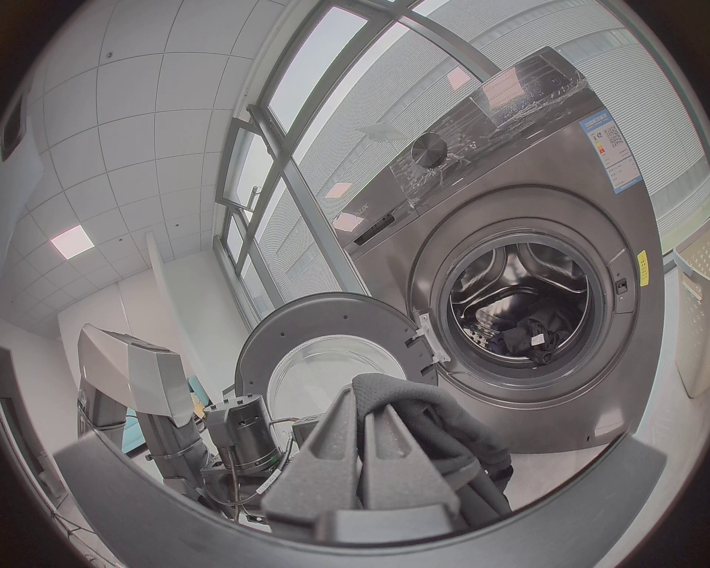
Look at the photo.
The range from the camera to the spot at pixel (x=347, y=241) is 45.8 cm.
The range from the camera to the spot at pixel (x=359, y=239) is 43.3 cm.
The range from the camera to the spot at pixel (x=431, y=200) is 30.1 cm.
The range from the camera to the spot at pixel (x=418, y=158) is 28.0 cm.
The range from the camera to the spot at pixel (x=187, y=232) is 269.3 cm.
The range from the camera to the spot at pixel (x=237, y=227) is 262.0 cm.
